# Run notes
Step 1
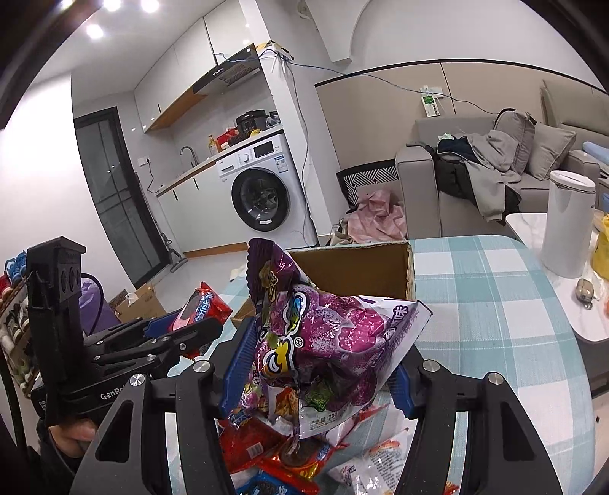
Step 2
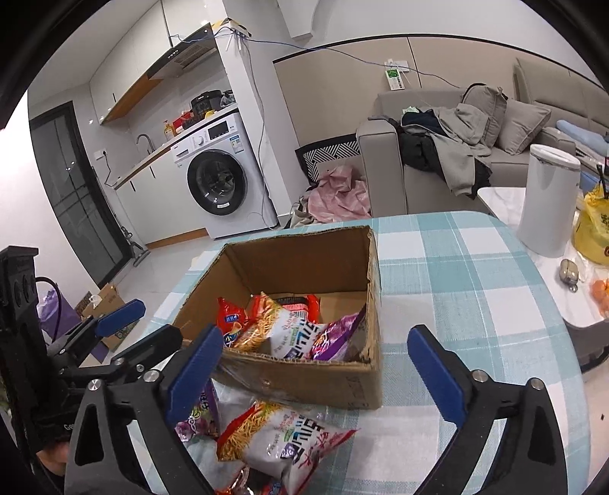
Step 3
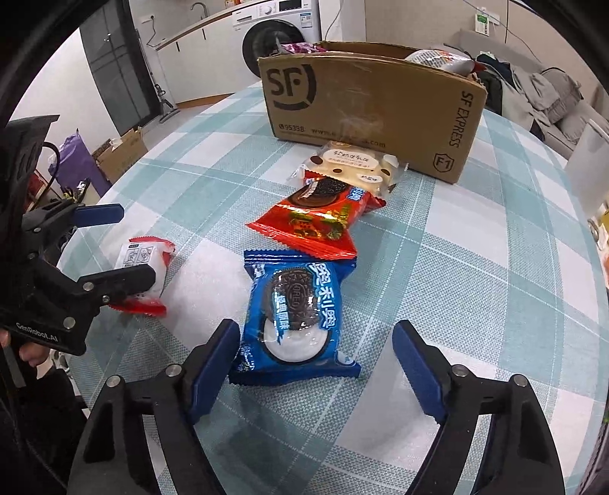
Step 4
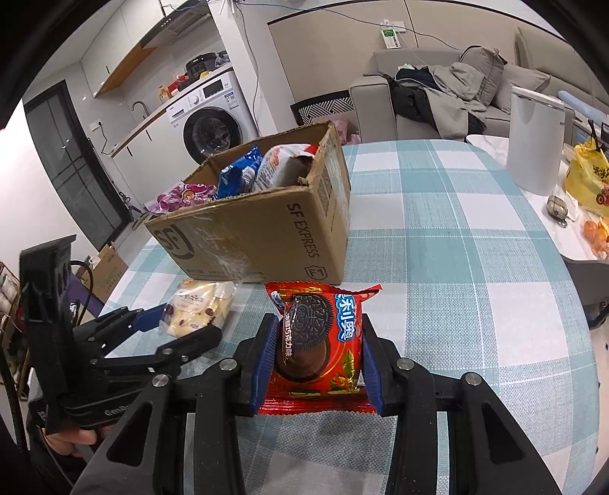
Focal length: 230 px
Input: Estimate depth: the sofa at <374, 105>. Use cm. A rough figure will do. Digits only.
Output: 87
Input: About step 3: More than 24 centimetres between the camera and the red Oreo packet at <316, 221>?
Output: no
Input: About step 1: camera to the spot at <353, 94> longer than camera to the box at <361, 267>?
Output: yes
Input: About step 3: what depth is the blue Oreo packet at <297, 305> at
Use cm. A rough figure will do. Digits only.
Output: 11
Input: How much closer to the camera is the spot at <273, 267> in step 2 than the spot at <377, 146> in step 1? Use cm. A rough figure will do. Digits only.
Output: 134
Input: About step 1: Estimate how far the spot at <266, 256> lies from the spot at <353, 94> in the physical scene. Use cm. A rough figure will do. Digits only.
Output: 192
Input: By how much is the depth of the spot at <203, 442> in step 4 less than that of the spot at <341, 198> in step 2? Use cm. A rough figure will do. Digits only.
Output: 153
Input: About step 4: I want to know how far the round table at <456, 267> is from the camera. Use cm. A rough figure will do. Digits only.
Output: 18
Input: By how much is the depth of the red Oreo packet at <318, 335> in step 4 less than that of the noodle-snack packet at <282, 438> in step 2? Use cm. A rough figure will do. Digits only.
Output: 3
